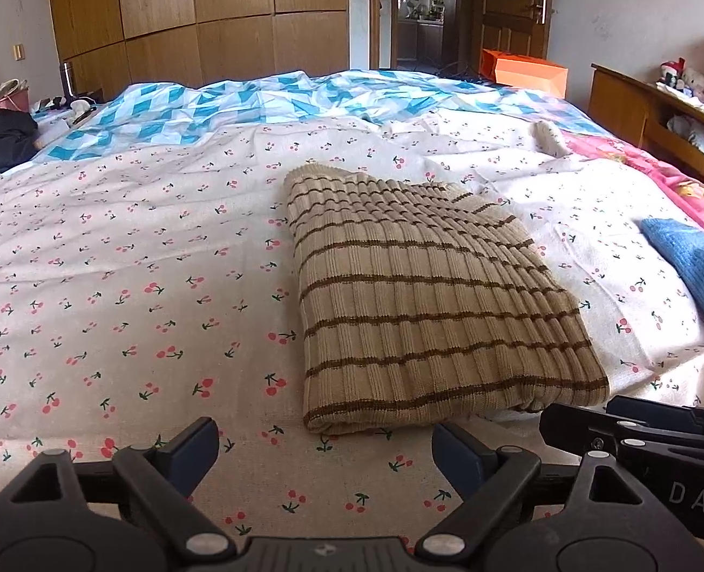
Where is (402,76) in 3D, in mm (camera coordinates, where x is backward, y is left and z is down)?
(-1142, -167, -665)

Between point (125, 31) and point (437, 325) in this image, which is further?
point (125, 31)

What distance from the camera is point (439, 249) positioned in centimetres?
26.1

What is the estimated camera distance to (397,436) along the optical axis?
20.5 cm

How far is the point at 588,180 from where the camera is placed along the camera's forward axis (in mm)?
455

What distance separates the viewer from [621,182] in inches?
18.39

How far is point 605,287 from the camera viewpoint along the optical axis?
29.3cm

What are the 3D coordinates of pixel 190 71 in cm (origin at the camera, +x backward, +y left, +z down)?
(-189.5, 86.8, -123.6)

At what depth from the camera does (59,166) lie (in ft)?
1.827

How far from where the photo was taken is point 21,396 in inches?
7.92

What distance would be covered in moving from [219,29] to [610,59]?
2093mm

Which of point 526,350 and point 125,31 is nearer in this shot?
point 526,350

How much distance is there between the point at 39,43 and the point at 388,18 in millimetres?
3179

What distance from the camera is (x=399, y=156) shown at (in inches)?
18.78

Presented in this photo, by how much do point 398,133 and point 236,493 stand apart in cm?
58.7

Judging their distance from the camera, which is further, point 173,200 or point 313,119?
point 313,119

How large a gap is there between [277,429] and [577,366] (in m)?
0.172
